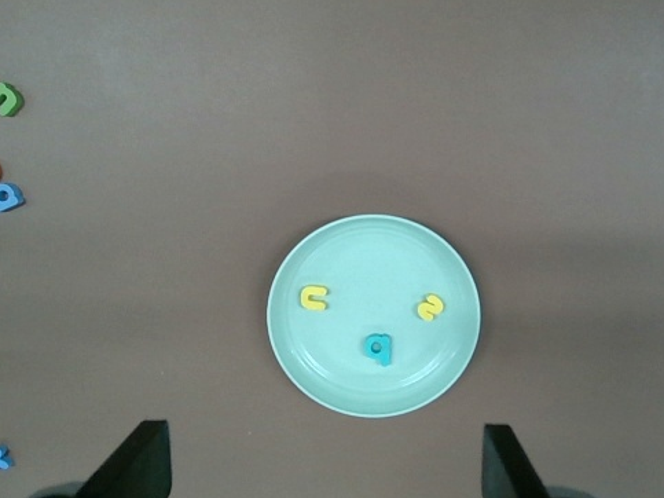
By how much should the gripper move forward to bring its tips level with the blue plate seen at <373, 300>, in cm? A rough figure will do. About 35 cm
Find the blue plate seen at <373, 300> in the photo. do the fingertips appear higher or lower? Lower
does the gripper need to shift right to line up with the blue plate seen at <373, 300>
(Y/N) Y
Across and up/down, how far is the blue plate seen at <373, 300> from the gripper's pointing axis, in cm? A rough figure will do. Right by 2 cm, down by 4 cm
